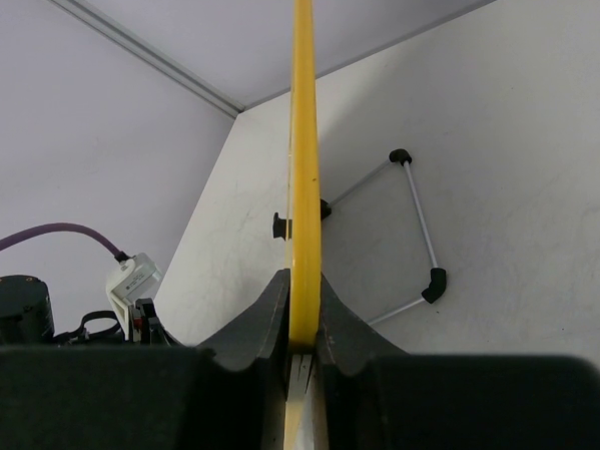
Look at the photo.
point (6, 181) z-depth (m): 0.68
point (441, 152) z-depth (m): 0.34
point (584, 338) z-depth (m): 0.20
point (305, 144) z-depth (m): 0.10
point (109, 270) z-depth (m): 0.77
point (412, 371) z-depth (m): 0.03
